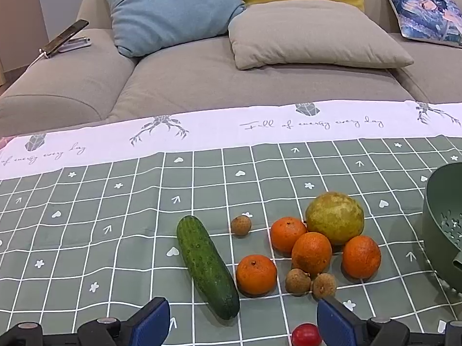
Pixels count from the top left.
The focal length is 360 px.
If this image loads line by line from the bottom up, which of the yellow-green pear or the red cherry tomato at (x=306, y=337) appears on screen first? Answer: The red cherry tomato.
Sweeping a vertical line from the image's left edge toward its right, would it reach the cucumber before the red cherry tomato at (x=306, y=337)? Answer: Yes.
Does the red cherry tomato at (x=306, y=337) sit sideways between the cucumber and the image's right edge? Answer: Yes.
